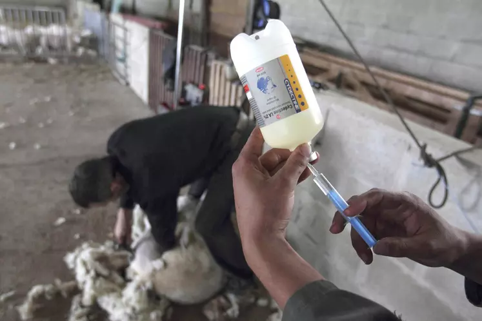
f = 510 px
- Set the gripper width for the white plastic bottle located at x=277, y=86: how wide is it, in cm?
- ~8.1 cm
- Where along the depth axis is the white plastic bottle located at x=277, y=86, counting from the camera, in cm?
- ~65.8 cm
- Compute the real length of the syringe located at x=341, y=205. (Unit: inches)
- ~5.5 in
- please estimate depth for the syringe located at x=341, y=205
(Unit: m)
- ~0.689 m
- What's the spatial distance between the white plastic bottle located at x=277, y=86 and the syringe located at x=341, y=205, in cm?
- ~18.2 cm
